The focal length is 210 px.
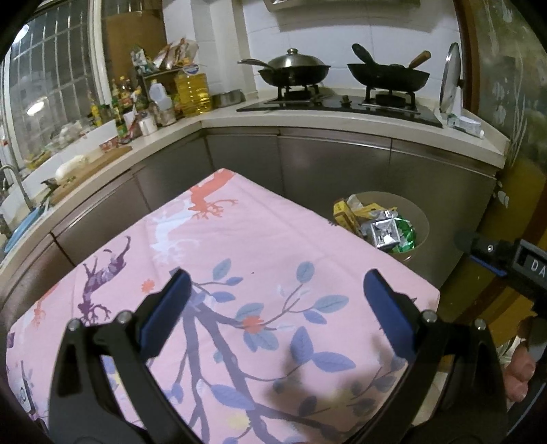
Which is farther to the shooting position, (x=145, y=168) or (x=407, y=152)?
(x=145, y=168)

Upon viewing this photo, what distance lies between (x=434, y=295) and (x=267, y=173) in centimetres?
69.9

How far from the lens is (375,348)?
20.3 cm

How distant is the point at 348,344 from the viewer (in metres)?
0.215

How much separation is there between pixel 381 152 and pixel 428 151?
14.5cm

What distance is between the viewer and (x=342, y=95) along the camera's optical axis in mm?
930

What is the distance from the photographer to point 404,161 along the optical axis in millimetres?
507

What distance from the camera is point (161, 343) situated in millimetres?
70

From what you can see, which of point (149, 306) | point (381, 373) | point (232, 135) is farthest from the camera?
point (232, 135)

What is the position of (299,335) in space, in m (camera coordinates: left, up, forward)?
(-0.029, -0.151, 0.233)

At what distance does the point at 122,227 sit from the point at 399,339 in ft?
2.695

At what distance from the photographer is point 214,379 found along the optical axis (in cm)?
19.1

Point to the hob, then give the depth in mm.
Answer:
(342, 106), 598 mm

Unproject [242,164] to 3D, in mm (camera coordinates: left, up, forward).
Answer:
(139, 218, 850)

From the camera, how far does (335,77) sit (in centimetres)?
89.2

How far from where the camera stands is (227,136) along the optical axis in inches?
31.72

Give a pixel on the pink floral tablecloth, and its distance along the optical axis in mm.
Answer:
(239, 246), 361 mm

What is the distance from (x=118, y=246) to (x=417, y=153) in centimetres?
81.3

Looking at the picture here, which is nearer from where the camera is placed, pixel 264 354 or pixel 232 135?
pixel 264 354
